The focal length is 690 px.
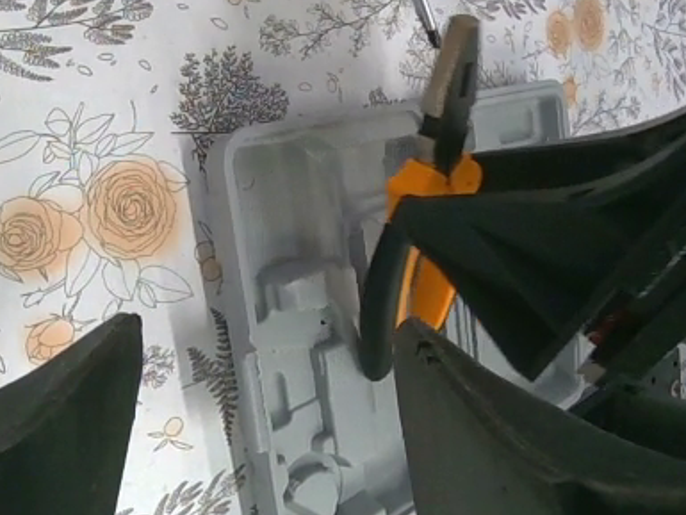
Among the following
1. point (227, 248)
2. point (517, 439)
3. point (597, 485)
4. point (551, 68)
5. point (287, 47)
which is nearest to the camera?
point (597, 485)

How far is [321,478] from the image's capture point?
319mm

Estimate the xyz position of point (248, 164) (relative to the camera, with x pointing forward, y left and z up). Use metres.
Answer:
(0.288, 0.040, 0.039)

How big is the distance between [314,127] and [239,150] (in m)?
0.044

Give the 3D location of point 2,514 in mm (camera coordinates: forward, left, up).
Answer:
(74, 38, -29)

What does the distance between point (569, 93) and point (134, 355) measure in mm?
397

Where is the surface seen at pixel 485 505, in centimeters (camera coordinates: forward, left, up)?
(9.0, -1.8, -3.1)

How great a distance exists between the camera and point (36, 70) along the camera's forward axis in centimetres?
23.0

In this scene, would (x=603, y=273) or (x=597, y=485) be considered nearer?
(x=597, y=485)

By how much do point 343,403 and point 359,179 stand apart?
105 mm

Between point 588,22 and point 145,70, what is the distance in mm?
338

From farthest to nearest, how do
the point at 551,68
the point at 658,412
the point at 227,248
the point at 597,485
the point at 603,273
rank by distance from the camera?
1. the point at 658,412
2. the point at 551,68
3. the point at 227,248
4. the point at 603,273
5. the point at 597,485

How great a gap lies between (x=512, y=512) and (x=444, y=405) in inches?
1.24

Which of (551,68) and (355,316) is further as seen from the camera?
(551,68)

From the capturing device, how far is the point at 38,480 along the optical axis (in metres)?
0.085

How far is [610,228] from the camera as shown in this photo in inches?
8.38

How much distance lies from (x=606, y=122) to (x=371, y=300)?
29.4 cm

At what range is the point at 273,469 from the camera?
0.298 meters

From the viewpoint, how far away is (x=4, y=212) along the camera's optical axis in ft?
0.744

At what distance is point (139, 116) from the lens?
258 millimetres

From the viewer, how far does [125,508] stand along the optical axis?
26.7 cm

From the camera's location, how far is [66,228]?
24.2cm
